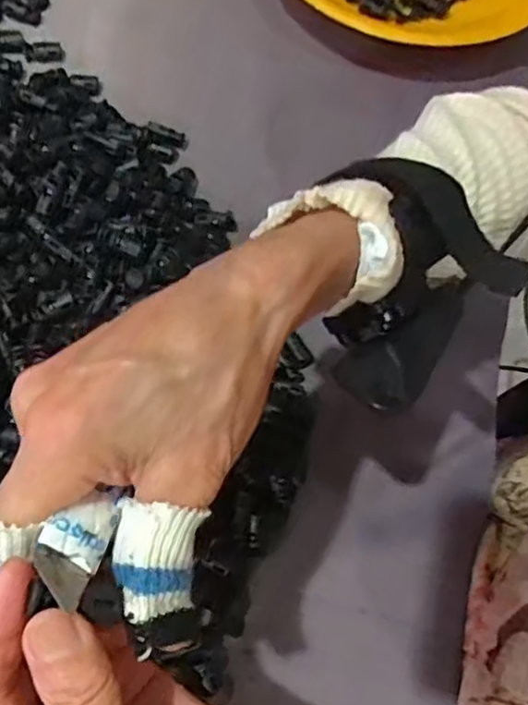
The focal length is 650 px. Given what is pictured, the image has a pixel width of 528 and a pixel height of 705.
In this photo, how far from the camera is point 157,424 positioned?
0.182 meters

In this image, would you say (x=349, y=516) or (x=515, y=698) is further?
(x=349, y=516)

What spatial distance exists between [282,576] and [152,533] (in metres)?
0.199

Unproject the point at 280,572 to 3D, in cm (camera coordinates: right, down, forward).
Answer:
(0.9, 12.7, 36.2)

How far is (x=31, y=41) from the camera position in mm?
497

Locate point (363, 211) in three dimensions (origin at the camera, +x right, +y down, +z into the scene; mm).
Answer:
(33, -47, 231)

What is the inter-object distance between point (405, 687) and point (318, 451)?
14.0 centimetres

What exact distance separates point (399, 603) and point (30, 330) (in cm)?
27.1

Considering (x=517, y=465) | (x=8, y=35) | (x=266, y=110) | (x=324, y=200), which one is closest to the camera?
(x=324, y=200)

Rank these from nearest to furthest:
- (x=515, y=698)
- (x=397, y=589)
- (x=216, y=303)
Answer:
1. (x=216, y=303)
2. (x=515, y=698)
3. (x=397, y=589)

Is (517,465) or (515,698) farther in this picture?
(517,465)

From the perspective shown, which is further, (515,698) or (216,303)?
(515,698)

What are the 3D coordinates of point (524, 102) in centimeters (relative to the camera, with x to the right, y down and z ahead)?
(10.9, -10.5, 29.5)

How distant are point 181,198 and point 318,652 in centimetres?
29.9

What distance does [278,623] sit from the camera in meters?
0.354

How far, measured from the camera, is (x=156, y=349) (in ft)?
0.615

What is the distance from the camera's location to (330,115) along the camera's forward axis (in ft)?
1.835

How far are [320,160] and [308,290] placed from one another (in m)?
0.405

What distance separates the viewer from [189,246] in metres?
0.424

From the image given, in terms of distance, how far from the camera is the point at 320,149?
58.2 cm

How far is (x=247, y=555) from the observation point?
0.358 meters

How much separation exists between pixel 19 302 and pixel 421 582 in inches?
11.45

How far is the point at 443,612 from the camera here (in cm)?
36.8
